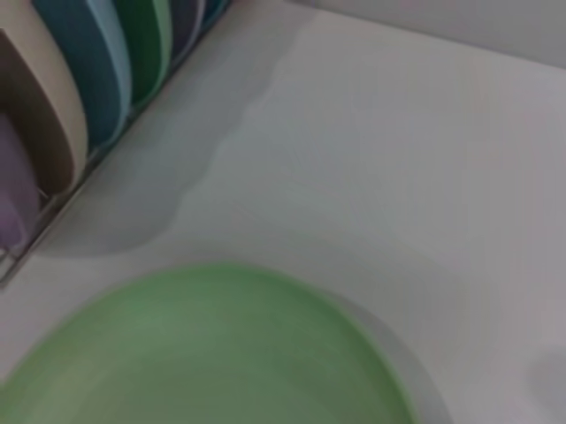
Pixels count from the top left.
I'm trying to figure out if the point at (432, 274) or the point at (25, 25) is closer to the camera. Which? Answer in JSON.
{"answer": "point at (25, 25)"}
How far is the point at (219, 390) from me, looking through this camera in cm? Answer in JSON.
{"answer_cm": 23.9}
The point at (286, 331): more than 60 centimeters from the lens or not? Answer in JSON.
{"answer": false}
Estimate depth: the point at (401, 354). In cm, please. Answer in JSON.
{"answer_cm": 24.2}
Tell me the distance from the viewpoint to the point at (366, 130). In cm, please. Answer in JSON.
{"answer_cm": 31.2}
